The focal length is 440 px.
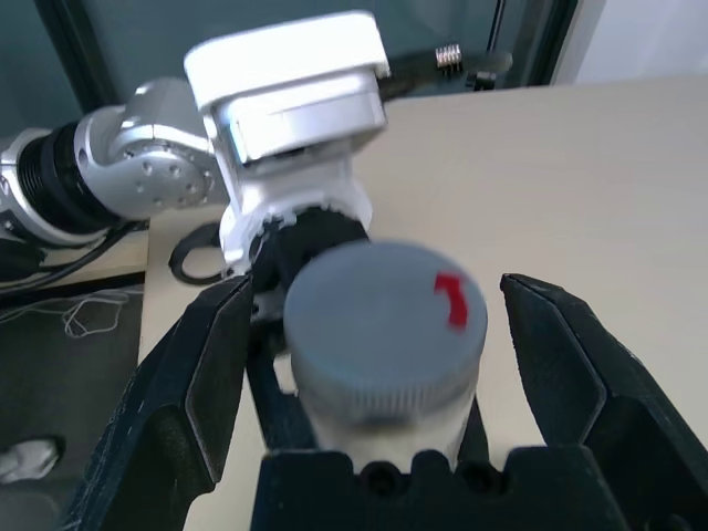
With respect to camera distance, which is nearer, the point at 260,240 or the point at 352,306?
the point at 352,306

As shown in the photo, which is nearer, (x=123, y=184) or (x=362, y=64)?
(x=362, y=64)

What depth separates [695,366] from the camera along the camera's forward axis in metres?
0.364

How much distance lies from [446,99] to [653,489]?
2.423 feet

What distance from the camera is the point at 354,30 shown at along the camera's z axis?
0.381 feet

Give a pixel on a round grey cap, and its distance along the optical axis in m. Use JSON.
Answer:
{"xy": [385, 320], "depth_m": 0.106}

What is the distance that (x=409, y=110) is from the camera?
697 millimetres

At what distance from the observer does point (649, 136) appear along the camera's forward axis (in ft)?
2.136

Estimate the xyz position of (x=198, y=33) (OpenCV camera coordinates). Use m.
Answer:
(-0.352, -0.546, 1.031)

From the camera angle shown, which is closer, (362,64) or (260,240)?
(362,64)

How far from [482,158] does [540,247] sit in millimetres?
180

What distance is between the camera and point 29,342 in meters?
1.108

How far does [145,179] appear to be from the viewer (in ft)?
0.742

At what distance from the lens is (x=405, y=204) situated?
0.517 m

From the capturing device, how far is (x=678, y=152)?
61.9cm

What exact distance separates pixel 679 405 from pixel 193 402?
39.9cm

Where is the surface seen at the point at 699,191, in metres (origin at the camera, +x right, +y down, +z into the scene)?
(0.449, -0.091, 0.548)

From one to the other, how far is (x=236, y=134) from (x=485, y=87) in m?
0.793
